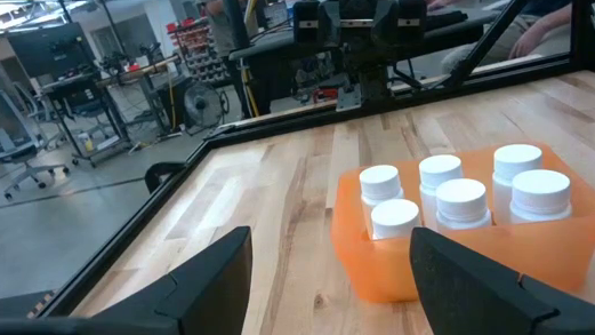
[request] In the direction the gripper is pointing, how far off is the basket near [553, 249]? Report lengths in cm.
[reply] 11.3 cm in the pointing direction.
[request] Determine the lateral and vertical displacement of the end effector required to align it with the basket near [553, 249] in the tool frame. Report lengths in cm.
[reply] Shift 15.5 cm right and 6.9 cm down.
